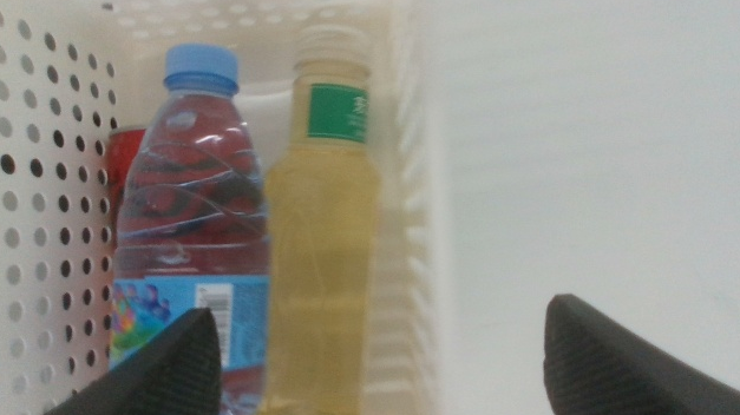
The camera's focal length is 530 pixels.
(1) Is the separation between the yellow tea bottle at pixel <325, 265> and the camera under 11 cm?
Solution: No
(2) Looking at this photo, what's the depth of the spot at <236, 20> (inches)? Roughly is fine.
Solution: The spot at <236, 20> has a depth from the camera of 11 in.
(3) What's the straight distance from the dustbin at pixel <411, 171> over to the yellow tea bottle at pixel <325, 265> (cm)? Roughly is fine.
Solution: Going straight from the dustbin at pixel <411, 171> to the yellow tea bottle at pixel <325, 265> covers 10 cm.
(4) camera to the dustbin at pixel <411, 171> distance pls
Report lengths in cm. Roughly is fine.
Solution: The z-distance from the camera to the dustbin at pixel <411, 171> is 31 cm.
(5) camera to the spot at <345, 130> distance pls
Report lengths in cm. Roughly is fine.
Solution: The range from the camera to the spot at <345, 130> is 25 cm.
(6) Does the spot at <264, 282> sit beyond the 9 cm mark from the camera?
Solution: Yes
